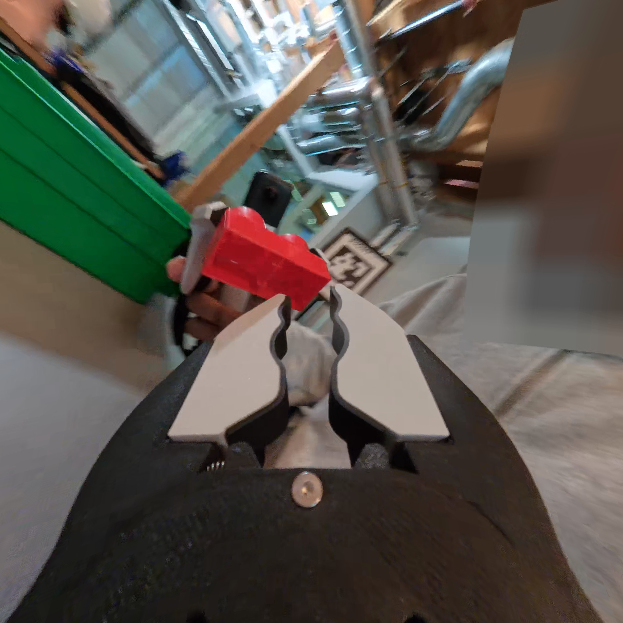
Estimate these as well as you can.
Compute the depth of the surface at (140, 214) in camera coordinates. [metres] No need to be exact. about 0.25 metres
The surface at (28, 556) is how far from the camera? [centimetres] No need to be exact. about 9 centimetres
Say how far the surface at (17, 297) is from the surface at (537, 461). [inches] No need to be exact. about 16 inches
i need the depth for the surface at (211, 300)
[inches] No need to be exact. about 9 inches
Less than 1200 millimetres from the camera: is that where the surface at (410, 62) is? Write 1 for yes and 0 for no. 0
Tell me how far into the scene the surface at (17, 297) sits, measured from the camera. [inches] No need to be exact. about 7 inches
